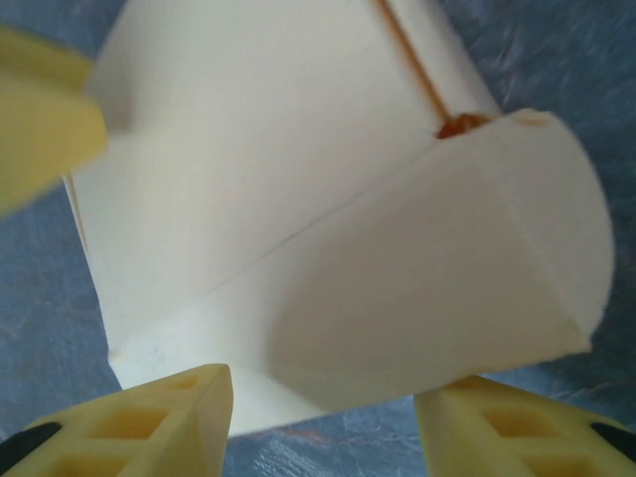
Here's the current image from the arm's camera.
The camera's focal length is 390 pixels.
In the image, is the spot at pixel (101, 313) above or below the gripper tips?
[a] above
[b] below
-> a
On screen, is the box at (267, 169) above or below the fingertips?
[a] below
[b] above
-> b
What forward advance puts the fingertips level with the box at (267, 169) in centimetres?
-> 3 centimetres.
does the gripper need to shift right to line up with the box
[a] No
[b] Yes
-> a
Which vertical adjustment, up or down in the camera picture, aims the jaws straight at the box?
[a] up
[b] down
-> a
